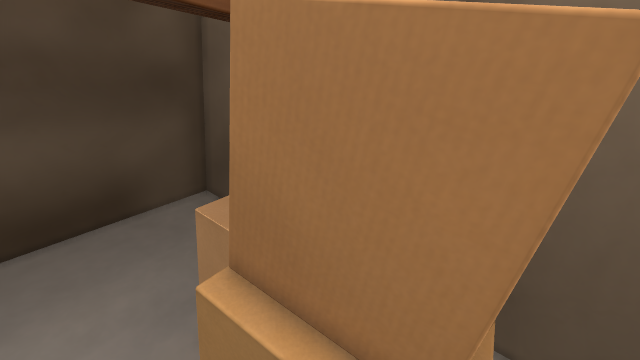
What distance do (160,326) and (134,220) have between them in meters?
0.688

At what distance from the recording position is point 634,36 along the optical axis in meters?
0.132

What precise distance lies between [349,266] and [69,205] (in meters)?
1.426

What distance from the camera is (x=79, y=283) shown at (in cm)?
102.1

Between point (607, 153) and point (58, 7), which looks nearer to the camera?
point (607, 153)

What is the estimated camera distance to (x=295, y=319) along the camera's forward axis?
13.30 inches

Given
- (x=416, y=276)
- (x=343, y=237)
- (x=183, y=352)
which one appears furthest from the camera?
(x=183, y=352)

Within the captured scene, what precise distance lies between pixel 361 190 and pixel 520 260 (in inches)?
4.79

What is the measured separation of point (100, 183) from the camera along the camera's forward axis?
1.244 metres

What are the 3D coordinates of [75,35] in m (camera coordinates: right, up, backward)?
(-0.899, 0.532, -1.008)

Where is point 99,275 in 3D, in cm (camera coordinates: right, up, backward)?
(-85.7, -37.1, -106.5)

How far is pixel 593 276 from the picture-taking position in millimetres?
793

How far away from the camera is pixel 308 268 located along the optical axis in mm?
303

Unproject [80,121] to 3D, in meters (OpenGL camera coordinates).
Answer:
(-0.967, 0.236, -1.107)

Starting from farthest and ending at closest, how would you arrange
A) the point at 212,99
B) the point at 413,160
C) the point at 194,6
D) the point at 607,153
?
the point at 212,99 → the point at 607,153 → the point at 194,6 → the point at 413,160

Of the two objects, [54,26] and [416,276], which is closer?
[416,276]

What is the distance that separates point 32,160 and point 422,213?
1418 mm

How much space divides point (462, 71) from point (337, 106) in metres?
0.094

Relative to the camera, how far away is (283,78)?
0.250 meters

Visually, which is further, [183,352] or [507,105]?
[183,352]

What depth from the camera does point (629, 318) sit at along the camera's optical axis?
2.541 feet

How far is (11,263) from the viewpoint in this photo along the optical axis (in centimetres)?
105.7

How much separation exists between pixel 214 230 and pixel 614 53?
697mm
